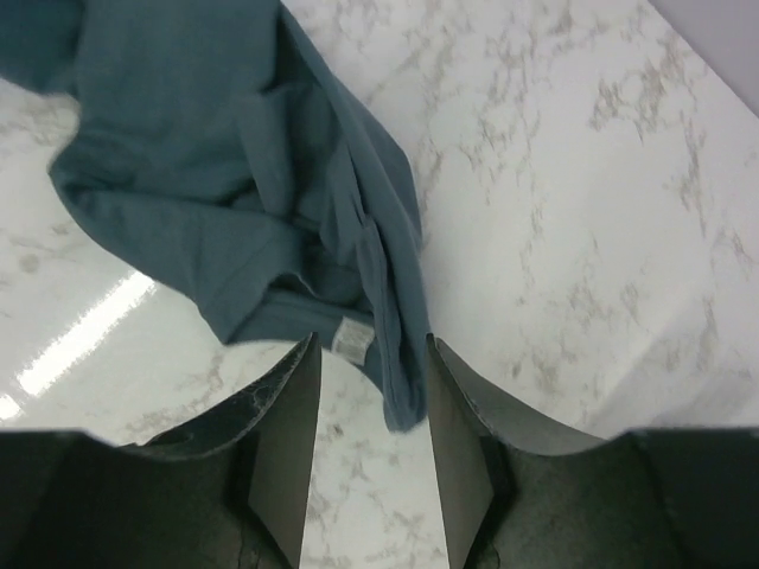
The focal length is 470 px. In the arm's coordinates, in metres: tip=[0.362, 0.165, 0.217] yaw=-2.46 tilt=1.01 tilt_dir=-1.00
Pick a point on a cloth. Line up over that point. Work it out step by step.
Cloth: at (225, 166)
Going straight down, the gripper lands at: (330, 348)
Gap right in the picture ≈ -0.073 m
Gap up in the picture ≈ 0.124 m
Picture right, in the arm's axes = (cos(yaw), sin(yaw)) = (cos(-2.46), sin(-2.46)) = (-0.777, -0.630)
Picture up, in the arm's axes = (-sin(yaw), cos(yaw)) = (0.630, -0.777)
Move = gap right × picture right + gap up × picture up = -0.073 × (-0.777, -0.630) + 0.124 × (0.630, -0.777) = (0.135, -0.050) m
New position = tip + move = (0.362, 0.165) + (0.135, -0.050) = (0.497, 0.115) m
Distance to move = √(0.135² + (-0.050)²) = 0.144 m
Lined up to begin with (within 0.02 m)? 0.144 ≥ 0.02, so no
